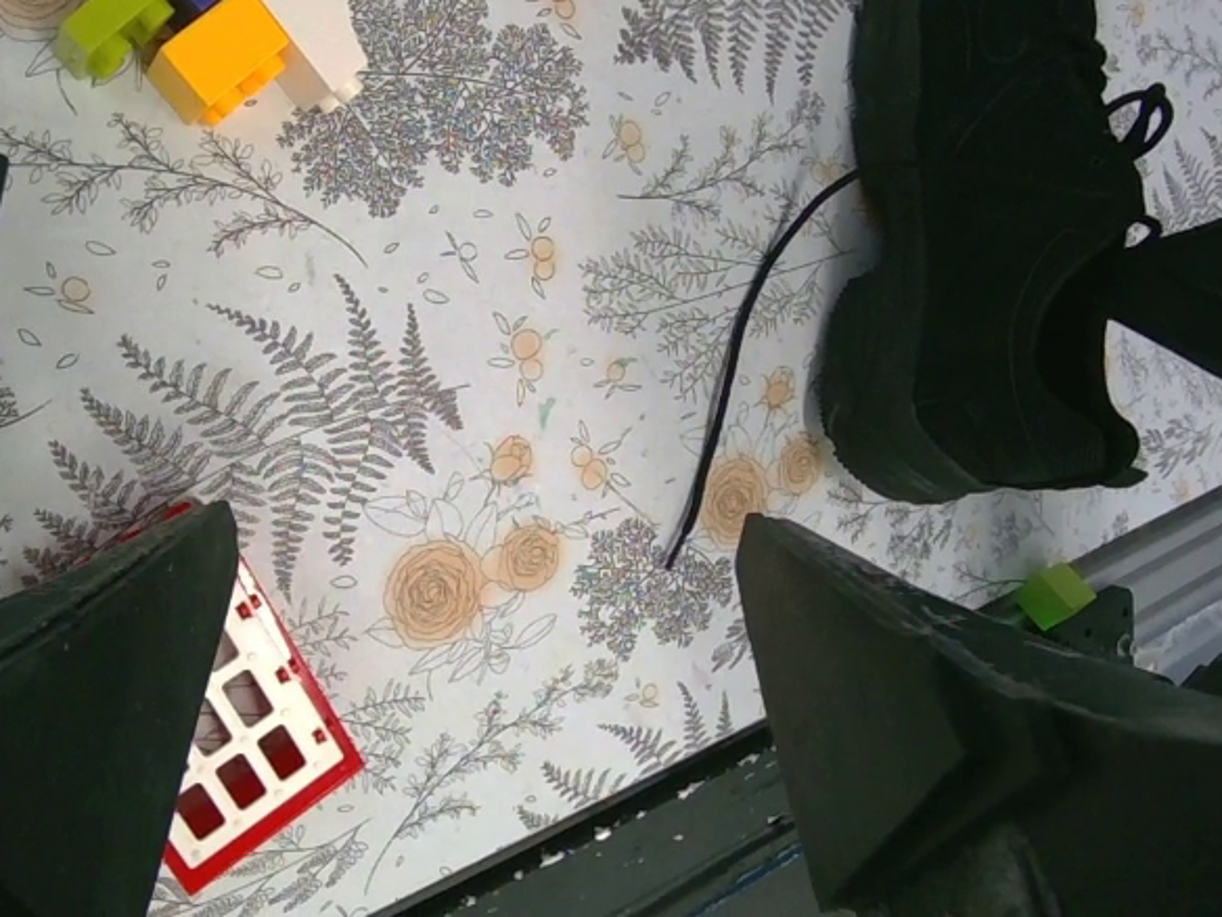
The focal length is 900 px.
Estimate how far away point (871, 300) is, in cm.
39.8
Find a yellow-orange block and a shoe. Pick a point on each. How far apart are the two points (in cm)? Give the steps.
Yellow-orange block: at (218, 59), depth: about 25.0 cm
Shoe: at (965, 394), depth: about 37.3 cm
Gap across the image: about 28.7 cm
Depth gap = 37.3 - 25.0 = 12.3 cm
Distance = sqrt(gap across the image^2 + depth gap^2) = sqrt(28.7^2 + 12.3^2) = 31.2 cm
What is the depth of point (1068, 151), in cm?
38.1
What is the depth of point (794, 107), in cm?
39.5
